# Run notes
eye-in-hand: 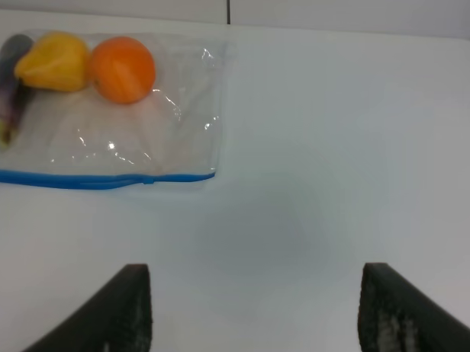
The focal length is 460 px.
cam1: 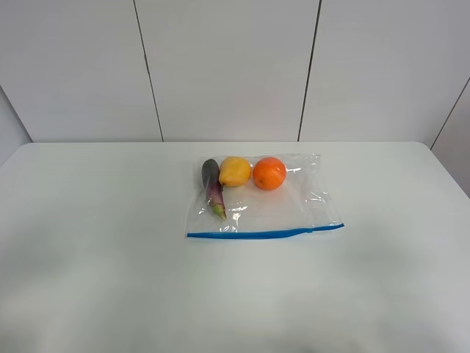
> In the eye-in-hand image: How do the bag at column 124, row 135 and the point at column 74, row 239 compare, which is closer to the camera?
The point at column 74, row 239
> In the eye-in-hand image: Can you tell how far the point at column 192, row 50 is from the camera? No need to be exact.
Roughly 61cm
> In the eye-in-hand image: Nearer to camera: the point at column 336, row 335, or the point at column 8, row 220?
The point at column 336, row 335
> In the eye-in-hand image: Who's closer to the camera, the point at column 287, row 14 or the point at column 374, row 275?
The point at column 374, row 275
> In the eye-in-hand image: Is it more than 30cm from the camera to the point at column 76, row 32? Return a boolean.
True
